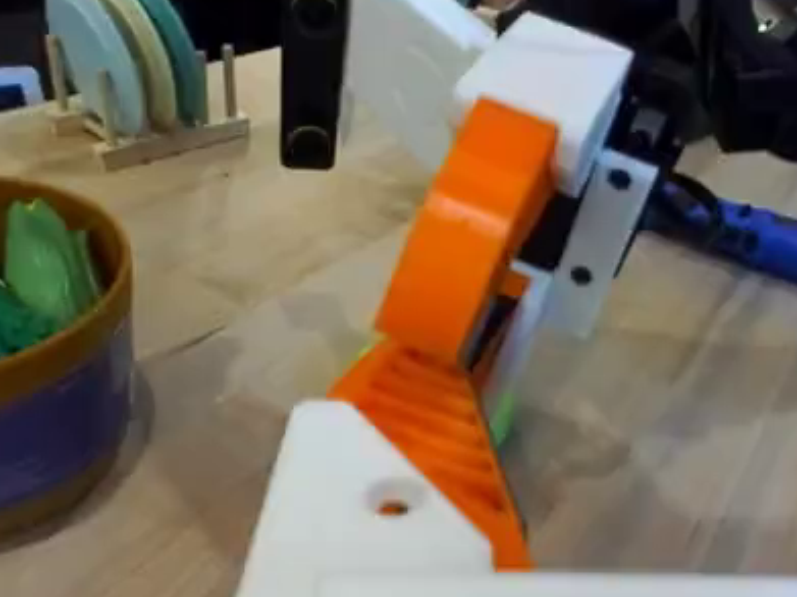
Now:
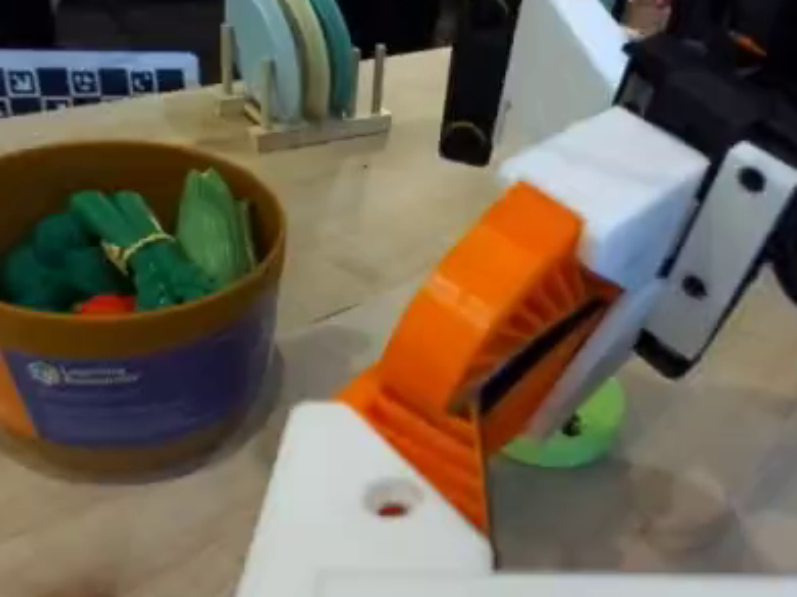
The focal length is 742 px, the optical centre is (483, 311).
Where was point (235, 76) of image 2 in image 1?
[69, 90]
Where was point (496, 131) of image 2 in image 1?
[340, 131]
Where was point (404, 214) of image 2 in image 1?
[273, 222]
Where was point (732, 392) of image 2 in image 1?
[620, 364]
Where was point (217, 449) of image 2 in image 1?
[84, 501]
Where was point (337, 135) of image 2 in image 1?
[192, 144]
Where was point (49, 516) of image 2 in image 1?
out of view
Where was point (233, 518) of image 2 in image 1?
[109, 574]
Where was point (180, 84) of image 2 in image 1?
[20, 101]
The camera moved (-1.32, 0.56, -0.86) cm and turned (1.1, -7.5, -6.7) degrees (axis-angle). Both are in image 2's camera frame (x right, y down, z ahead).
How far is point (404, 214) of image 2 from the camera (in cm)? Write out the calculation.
Match in image 1: (273, 222)
Lens distortion: small
Without the rotation = (273, 222) rotated by (-1.1, 7.5, 6.7) degrees = (385, 221)
Disparity in x = 385 - 404 = -19 px
Pixels from centre = 385 - 483 = -98 px
Depth = (focal length * move right - pixels from centre * move ahead) / disparity = (742 * (-1.32) - (-98) * (-0.86)) / (-19) = (-979.44 - 84.28) / (-19) = -1063.72 / (-19) = 56.0 cm
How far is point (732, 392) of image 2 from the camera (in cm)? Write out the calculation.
Match in image 1: (620, 364)
Lens distortion: small
Without the rotation = (620, 364) rotated by (-1.1, 7.5, 6.7) degrees = (715, 402)
Disparity in x = 715 - 732 = -17 px
Pixels from centre = 715 - 483 = 232 px
Depth = (focal length * move right - pixels from centre * move ahead) / disparity = (742 * (-1.32) - 232 * (-0.86)) / (-17) = (-979.44 - (-199.52)) / (-17) = -779.92 / (-17) = 45.9 cm
